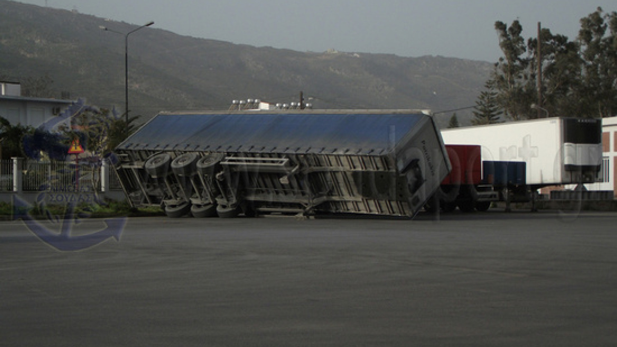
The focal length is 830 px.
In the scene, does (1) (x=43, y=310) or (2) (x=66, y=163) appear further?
(2) (x=66, y=163)

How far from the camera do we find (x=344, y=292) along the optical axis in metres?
9.16

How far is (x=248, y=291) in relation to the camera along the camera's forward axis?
9250 mm

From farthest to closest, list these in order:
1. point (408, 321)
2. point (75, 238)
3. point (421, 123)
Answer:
1. point (421, 123)
2. point (75, 238)
3. point (408, 321)

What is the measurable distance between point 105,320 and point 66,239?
10670 mm

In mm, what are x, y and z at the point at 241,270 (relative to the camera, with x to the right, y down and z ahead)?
(-921, 1329, 11391)

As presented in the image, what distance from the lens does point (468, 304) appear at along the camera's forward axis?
8.29 meters

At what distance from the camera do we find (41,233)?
19.8 metres

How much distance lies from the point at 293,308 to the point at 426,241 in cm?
859

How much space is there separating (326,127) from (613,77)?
60.4 metres

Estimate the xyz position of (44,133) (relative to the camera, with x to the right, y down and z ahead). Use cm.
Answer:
(-1567, -240, 4909)

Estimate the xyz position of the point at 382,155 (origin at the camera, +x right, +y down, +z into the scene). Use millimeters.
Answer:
(2070, -512, 23219)

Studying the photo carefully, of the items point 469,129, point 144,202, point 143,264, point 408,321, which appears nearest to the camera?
point 408,321

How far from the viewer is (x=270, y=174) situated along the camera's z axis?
2611 cm

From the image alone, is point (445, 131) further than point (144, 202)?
Yes

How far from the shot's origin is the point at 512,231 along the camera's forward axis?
19.6 meters

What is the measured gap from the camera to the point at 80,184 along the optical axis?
3338cm

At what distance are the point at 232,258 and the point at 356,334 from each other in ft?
21.2

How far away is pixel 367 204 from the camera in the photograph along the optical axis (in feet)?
81.1

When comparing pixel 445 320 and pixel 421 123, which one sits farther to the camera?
pixel 421 123

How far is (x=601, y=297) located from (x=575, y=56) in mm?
71544

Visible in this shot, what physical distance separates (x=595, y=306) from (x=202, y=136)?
20727 mm

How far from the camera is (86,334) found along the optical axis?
6.84 meters
